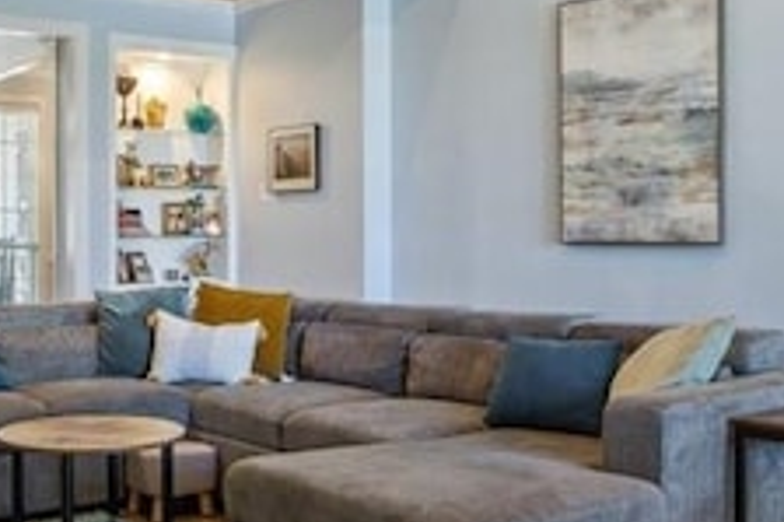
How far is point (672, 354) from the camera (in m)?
3.19
